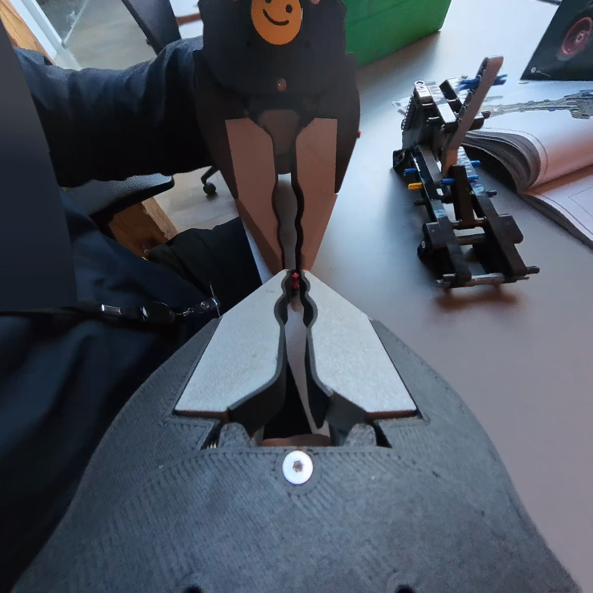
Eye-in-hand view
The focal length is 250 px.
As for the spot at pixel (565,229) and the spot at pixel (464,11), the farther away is the spot at pixel (464,11).
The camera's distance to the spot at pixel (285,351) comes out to 8.7 centimeters.
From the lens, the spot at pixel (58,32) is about 361.2 centimeters away.
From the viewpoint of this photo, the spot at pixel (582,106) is 19.9 centimeters away.
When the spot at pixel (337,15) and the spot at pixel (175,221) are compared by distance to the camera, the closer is the spot at pixel (337,15).
